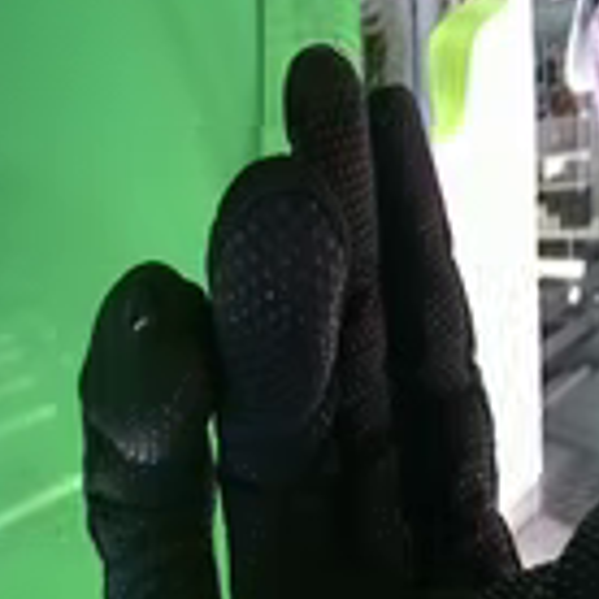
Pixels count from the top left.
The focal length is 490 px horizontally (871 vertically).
Between the point at [436, 49] and the point at [149, 219], the one that comes first in depth is the point at [149, 219].
In the real scene, the point at [75, 288] and the point at [41, 583] are separated by 15 inches, point to point.
The photo places the point at [180, 128] at a depth of 45 inches.
The point at [41, 583] appears at a camera distance of 43 inches.
